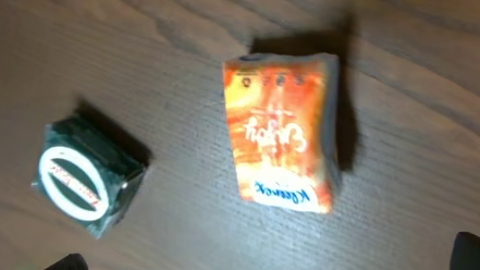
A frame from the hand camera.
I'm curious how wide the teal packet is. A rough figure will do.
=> 67 mm.
